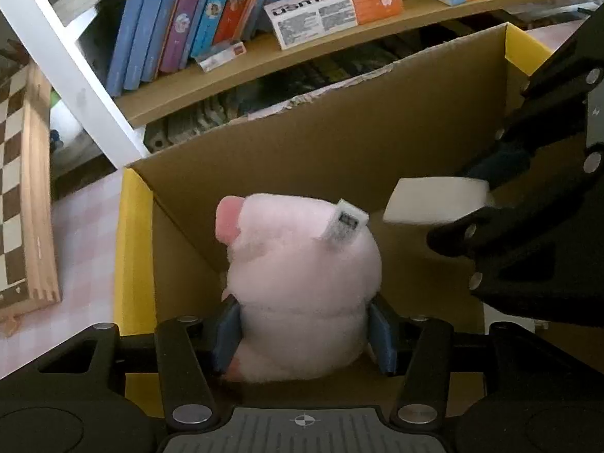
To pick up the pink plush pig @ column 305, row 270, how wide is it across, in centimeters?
Around 5.5 centimeters across.
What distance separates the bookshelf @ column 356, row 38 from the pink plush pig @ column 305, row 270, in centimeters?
About 32.6 centimeters apart.
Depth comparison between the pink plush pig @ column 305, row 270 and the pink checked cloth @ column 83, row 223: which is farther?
The more distant is the pink checked cloth.
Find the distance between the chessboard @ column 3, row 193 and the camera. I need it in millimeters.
Its depth is about 292 millimeters.
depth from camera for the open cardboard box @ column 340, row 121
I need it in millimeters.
204 millimeters, roughly.
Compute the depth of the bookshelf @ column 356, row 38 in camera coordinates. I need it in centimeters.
37.9 centimeters from the camera.
